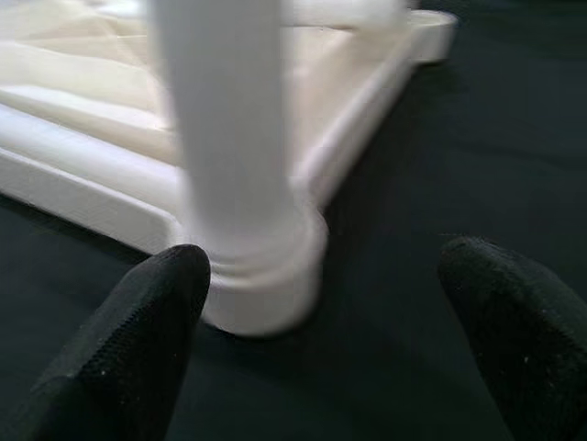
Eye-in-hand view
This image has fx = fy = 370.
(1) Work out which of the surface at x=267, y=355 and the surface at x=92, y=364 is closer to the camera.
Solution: The surface at x=92, y=364
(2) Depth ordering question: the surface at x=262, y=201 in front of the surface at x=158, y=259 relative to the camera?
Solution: No
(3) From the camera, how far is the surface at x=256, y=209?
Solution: 12 centimeters
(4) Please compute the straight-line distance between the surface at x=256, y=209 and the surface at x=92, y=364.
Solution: 7 centimeters
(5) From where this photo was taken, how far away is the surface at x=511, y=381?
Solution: 7 centimeters
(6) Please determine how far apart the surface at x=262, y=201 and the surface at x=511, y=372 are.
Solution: 8 centimeters
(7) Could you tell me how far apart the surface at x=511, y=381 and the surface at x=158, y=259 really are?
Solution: 8 centimeters
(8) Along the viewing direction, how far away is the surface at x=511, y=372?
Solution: 7 centimeters
